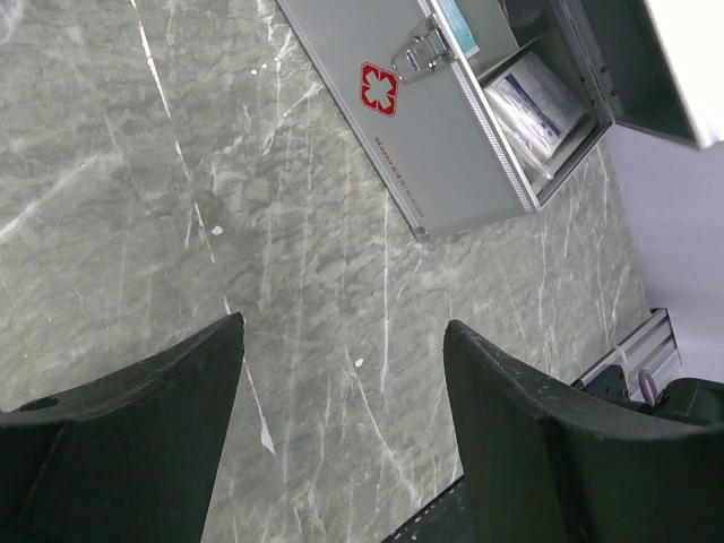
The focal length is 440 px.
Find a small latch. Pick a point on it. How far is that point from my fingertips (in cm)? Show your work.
Where the fingertips would meet: at (342, 327), depth ≈ 14.9 cm
Small latch: at (428, 51), depth ≈ 27.1 cm
Forward = object depth - fingertip depth = 27.1 - 14.9 = 12.2 cm
Right of the fingertips ≈ 4.8 cm
Down from the fingertips ≈ -15.5 cm
Total distance = sqrt(forward^2 + right^2 + down^2) = sqrt(12.2^2 + 4.8^2 + (-15.5)^2) = 20.3 cm
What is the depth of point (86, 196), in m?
0.247
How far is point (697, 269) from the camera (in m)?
0.632
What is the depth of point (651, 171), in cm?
64.3
